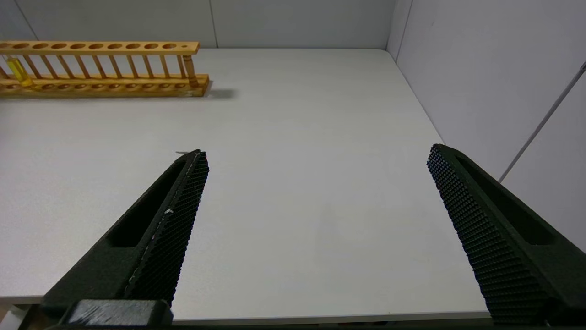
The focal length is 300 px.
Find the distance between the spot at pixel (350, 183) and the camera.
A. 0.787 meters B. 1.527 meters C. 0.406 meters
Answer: C.
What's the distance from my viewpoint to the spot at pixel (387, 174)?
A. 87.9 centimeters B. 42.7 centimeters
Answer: B.
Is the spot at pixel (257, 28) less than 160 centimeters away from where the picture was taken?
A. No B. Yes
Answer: B.
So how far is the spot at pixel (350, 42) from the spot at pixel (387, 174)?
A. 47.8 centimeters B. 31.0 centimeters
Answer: A.
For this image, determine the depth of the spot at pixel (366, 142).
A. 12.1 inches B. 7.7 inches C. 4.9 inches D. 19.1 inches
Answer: D.
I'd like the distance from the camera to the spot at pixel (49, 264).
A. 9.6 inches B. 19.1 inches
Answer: A.
